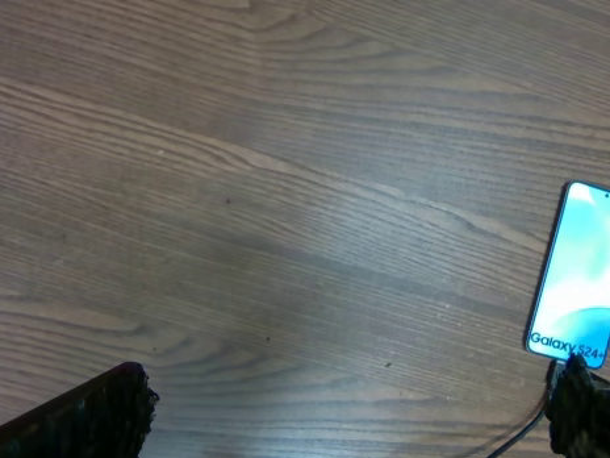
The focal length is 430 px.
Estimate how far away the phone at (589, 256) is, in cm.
38.3
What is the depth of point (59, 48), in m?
0.342
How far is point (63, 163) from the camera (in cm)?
34.0
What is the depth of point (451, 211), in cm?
37.4
